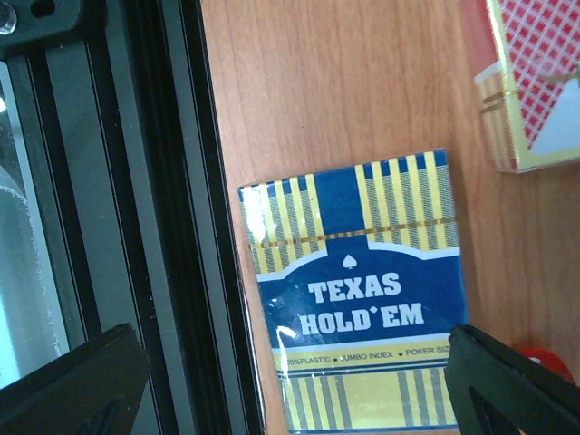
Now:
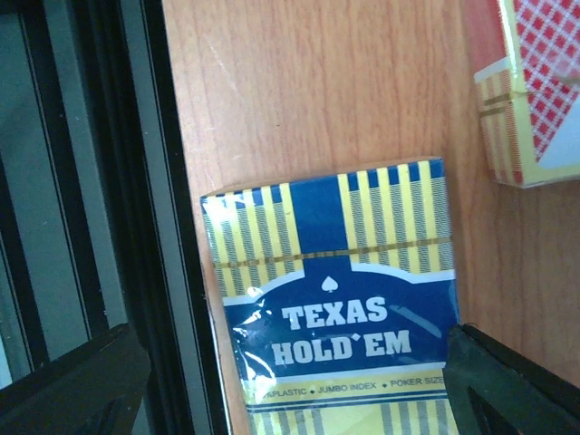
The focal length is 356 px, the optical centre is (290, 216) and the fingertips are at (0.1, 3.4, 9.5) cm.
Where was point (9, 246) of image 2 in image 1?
[71, 238]
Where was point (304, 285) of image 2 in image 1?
[327, 262]
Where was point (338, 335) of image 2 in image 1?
[358, 308]
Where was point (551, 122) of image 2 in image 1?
[539, 115]
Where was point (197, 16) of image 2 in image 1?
[233, 37]
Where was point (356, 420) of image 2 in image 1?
[375, 386]
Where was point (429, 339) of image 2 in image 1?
[439, 311]
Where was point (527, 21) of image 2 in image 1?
[515, 30]
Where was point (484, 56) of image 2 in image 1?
[481, 61]
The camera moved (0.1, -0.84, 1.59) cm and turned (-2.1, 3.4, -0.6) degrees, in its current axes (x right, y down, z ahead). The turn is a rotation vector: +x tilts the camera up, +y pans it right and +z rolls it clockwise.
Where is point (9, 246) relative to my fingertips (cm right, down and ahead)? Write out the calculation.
Match in image 1: (71, 238)
Lens distortion: small
Corrected for the turn = (71, 238) rotated by (2.1, -3.4, 0.6) degrees = (41, 223)
Disparity in x = 41 - 9 = 32 px
Pixels from centre = 41 - 290 = -249 px
Depth = (focal length * move right - pixels from centre * move ahead) / disparity = (356 * 0.1 - (-249) * 1.59) / 32 = (35.6 - (-395.91)) / 32 = 431.51 / 32 = 13.5 cm
Right of the camera: about -10.8 cm
Down from the camera: about 1.2 cm
From the fingertips = (right, down, depth) - fingertips = (-10.8, 1.2, 13.5) - (0.1, 3.4, 9.5) = (-10.9, -2.2, 4.0) cm
Between the fingers? no
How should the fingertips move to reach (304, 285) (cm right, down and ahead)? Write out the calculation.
Match in image 1: (327, 262)
Lens distortion: small
Corrected for the turn = (327, 262) rotated by (2.1, -3.4, 0.6) degrees = (305, 249)
Disparity in y = 249 - 285 = -36 px
Pixels from centre = 249 - 216 = 33 px
Depth = (focal length * move down - pixels from centre * move ahead) / disparity = (356 * (-0.84) - 33 * 1.59) / (-36) = (-299.04 - 52.47) / (-36) = -351.51 / (-36) = 9.8 cm
Right of the camera = (x - centre x) * depth / focal length = (304 - 290) * 9.8 / 356 = 0.4 cm
Down from the camera = (y - centre y) * depth / focal length = (285 - 216) * 9.8 / 356 = 1.9 cm
From the fingertips = (right, down, depth) - fingertips = (0.4, 1.9, 9.8) - (0.1, 3.4, 9.5) = (0.3, -1.5, 0.3) cm
Between the fingers? maybe
